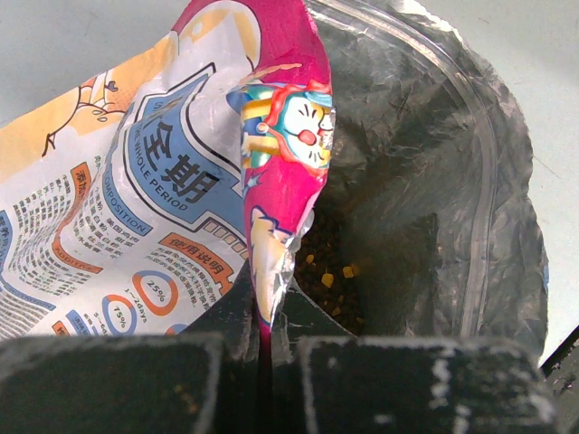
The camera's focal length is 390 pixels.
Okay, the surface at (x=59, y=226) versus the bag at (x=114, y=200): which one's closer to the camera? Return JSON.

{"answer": "bag at (x=114, y=200)"}

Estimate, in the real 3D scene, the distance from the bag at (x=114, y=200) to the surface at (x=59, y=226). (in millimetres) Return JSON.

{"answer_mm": 44}

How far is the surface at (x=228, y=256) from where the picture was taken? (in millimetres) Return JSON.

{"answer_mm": 151}

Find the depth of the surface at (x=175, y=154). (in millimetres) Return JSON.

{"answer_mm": 132}

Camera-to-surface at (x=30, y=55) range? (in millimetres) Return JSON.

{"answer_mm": 374}

